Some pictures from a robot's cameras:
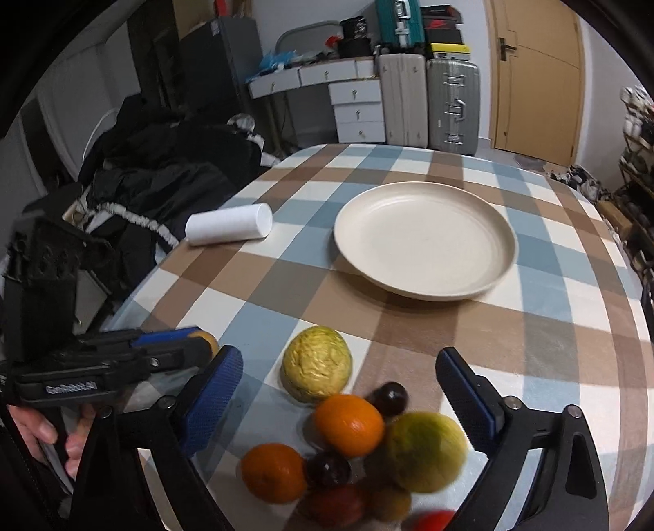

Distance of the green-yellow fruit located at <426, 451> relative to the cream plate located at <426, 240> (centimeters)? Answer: 22.3 centimeters or so.
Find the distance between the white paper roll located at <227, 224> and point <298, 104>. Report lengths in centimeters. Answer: I'd say 225.0 centimeters.
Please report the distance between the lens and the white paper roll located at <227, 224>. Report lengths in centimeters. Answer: It's 30.5 centimeters away.
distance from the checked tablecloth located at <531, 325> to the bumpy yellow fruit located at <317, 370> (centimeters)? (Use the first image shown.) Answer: Around 19.7 centimeters, point to point.
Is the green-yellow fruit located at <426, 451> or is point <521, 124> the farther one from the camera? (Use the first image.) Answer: Probably point <521, 124>.
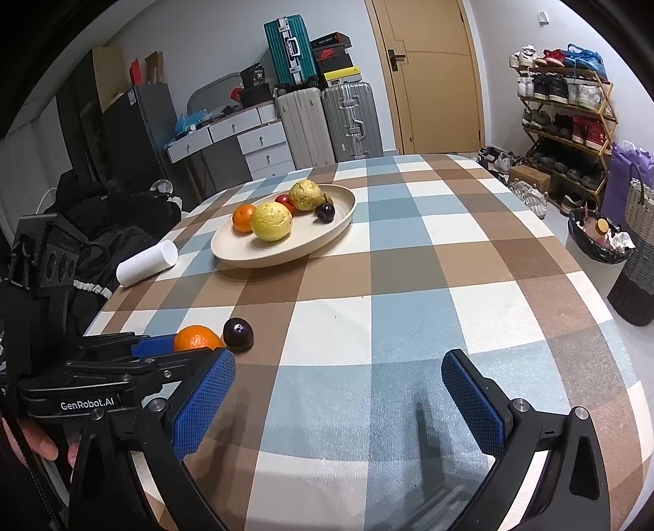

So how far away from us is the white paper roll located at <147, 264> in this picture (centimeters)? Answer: It's 32.6 centimeters away.
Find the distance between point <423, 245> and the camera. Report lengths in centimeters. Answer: That's 25.2 centimeters.
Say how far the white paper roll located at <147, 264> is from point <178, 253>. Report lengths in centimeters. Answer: Around 7.0 centimeters.
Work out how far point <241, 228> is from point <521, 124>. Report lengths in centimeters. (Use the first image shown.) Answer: They're about 246.6 centimeters apart.
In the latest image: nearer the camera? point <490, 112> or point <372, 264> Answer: Closer: point <372, 264>
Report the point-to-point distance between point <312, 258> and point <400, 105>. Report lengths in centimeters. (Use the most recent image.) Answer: That's roughly 232.1 centimeters.
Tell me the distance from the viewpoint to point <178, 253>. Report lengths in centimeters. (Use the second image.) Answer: Maybe 38.8 centimeters.
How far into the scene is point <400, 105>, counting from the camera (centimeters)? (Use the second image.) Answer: Point <400, 105> sits about 184.2 centimeters away.
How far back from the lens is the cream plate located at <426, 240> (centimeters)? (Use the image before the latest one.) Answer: It's roughly 27.1 centimeters from the lens.
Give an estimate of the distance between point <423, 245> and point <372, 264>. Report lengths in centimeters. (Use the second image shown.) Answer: It's about 6.0 centimeters.
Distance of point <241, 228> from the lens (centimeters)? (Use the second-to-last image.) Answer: About 30.4 centimeters.
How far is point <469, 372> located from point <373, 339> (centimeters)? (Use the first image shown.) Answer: About 12.2 centimeters, straight-line.
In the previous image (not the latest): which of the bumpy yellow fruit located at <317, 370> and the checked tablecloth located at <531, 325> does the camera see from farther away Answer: I'd go with the checked tablecloth.
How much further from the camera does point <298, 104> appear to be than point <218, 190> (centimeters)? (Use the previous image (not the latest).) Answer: Point <298, 104> is farther by 128.7 centimeters.
